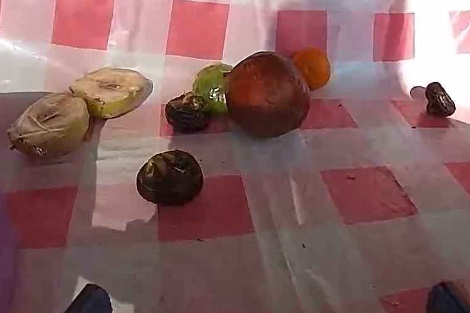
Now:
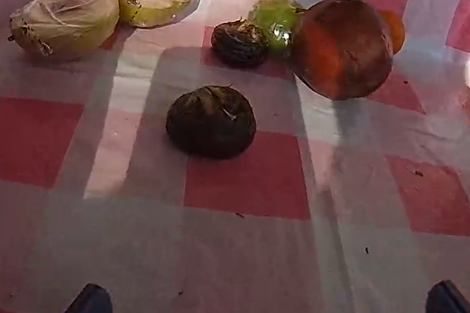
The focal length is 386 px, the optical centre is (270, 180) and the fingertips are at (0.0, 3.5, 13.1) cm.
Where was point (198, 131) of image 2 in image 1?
[159, 187]
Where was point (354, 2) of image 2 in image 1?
[263, 56]
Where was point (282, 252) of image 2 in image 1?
[235, 259]
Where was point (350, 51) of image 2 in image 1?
[267, 98]
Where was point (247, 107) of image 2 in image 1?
[192, 161]
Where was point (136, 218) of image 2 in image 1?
[125, 255]
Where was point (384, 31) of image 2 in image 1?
[292, 72]
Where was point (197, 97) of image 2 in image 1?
[152, 163]
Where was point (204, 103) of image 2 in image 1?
[159, 166]
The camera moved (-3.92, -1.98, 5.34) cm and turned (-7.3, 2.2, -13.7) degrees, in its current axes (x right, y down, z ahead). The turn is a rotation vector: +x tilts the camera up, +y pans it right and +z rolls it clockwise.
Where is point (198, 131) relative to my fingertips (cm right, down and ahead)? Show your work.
Same point in image 1: (159, 187)
Lens distortion: small
Corrected for the turn = (159, 187) rotated by (7.3, -2.2, 13.7) degrees = (149, 109)
Disparity in x = 149 − 198 = -49 px
Pixels from centre = 149 − 270 = -121 px
Depth = (focal length × move right − pixels from centre × move ahead) ÷ disparity = (386 × (-3.92) − (-121) × 5.34) ÷ (-49) = (-1513.12 − (-646.14)) ÷ (-49) = -866.98 ÷ (-49) = 17.7 cm
Right of the camera = (x − centre x) × depth ÷ focal length = (198 − 270) × 17.7 ÷ 386 = -3.3 cm
Down from the camera = (y − centre y) × depth ÷ focal length = (131 − 180) × 17.7 ÷ 386 = -2.2 cm
From the fingertips = (right, down, depth) − fingertips = (-3.3, -2.2, 17.7) − (0.0, 3.5, 13.1) = (-3.3, -5.7, 4.6) cm
Between the fingers? no
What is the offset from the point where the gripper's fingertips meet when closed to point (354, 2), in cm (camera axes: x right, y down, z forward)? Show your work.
Same point in image 1: (263, 56)
Lens distortion: too large to triangulate
Depth by eye ≈ 20.8 cm
Right of the camera ≈ 5.0 cm
Down from the camera ≈ -10.6 cm
From the fingertips = (right, down, depth) − fingertips = (5.0, -10.6, 20.8) − (0.0, 3.5, 13.1) = (5.0, -14.1, 7.7) cm
Between the fingers? no
